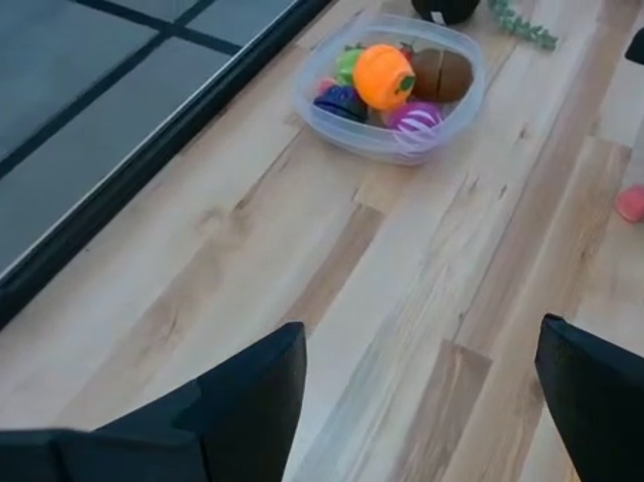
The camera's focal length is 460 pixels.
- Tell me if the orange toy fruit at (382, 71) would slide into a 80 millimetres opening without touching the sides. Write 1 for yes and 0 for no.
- 1
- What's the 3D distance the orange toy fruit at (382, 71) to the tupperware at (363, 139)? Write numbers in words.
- Sixty-one millimetres
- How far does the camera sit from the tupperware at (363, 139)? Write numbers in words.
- Four hundred seven millimetres
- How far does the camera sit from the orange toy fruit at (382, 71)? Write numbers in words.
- Four hundred one millimetres
